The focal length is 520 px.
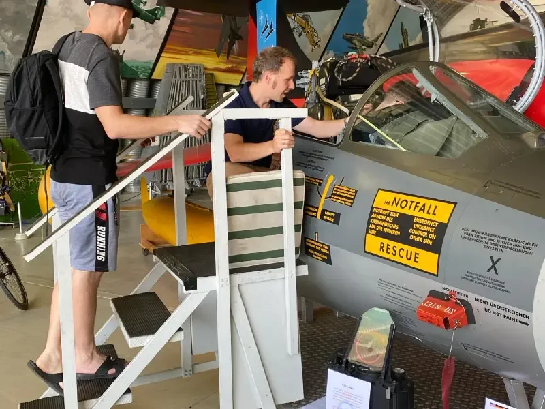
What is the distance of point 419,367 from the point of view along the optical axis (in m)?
3.32

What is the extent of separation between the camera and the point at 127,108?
1098cm

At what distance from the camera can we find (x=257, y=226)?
2467 millimetres

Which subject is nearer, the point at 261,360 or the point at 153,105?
the point at 261,360

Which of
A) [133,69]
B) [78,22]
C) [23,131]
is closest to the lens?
[23,131]

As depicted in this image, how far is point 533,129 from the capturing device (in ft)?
7.97

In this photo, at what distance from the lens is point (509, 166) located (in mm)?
2107

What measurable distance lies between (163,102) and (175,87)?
0.45 metres

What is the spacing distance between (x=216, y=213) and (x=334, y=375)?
0.91m

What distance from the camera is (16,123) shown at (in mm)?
2252

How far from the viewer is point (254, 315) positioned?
2525mm

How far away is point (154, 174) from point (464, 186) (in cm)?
841

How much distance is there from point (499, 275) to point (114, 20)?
1.90m

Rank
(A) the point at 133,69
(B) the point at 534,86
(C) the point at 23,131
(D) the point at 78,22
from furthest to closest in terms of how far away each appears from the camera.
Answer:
(A) the point at 133,69 > (D) the point at 78,22 > (B) the point at 534,86 > (C) the point at 23,131

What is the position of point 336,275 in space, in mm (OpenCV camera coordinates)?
(312, 346, 2561)

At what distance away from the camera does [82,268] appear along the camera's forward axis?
244 cm

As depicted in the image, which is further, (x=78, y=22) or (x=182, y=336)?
(x=78, y=22)

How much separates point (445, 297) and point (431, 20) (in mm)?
3428

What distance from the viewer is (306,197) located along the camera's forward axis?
2.75m

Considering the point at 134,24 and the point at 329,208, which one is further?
the point at 134,24

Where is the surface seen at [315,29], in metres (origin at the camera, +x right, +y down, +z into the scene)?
(1.02, -4.20, 12.54)

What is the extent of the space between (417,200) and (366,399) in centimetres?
89

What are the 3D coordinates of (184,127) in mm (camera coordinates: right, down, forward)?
(-373, -324, 2205)
